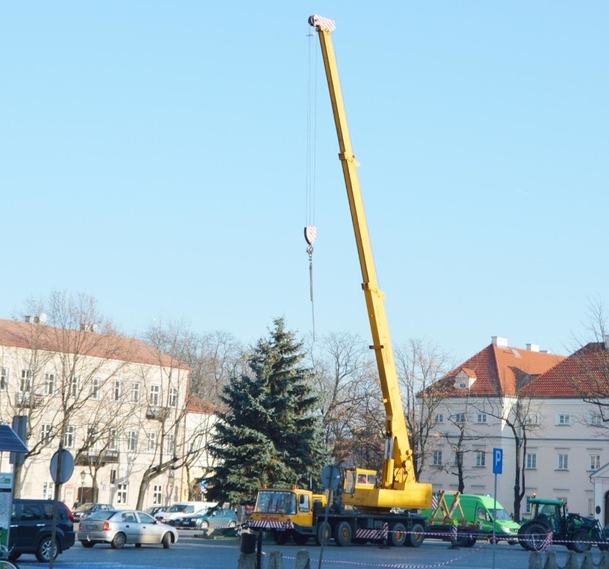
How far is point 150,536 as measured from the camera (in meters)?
37.4

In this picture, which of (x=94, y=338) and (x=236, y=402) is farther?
(x=94, y=338)

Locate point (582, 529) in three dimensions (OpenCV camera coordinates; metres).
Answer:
(11.05, 9.75, 45.64)

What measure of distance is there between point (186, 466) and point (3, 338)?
13860 mm

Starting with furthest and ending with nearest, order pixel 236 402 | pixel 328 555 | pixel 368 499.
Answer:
pixel 236 402
pixel 368 499
pixel 328 555

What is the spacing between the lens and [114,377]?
6910 cm

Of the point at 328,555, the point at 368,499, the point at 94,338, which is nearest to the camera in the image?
the point at 328,555

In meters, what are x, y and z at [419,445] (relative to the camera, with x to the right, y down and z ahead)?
(7.35, 10.31, 73.49)

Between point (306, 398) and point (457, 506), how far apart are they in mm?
8053

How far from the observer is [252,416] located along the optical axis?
4990 cm

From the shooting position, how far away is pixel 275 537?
4036cm

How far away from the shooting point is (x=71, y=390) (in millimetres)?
64091

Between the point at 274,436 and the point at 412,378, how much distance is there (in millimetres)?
28249

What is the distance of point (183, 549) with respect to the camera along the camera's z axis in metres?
37.5

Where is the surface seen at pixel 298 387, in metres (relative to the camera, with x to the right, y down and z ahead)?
(-0.28, 4.54, 50.54)

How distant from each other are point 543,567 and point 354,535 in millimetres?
12281

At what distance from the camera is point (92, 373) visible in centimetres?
6307

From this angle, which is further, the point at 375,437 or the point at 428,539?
the point at 375,437

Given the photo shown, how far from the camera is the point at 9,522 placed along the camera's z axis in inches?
714

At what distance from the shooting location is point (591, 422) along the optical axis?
77933 millimetres

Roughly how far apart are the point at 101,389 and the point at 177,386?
22.9ft

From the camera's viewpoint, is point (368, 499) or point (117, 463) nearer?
point (368, 499)

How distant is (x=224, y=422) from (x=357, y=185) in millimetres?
17358
